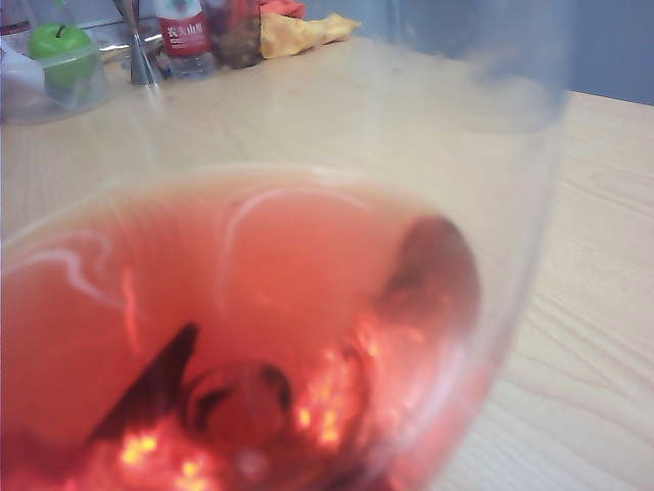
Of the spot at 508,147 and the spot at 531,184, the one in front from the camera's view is the spot at 531,184.
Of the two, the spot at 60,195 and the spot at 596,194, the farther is the spot at 60,195.
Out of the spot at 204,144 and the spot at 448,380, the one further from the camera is the spot at 204,144.
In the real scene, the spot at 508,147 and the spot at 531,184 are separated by 3.1 in, point to point.
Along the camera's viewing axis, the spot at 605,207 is 13.1 in out.
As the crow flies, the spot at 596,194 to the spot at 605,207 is 0.7 in.
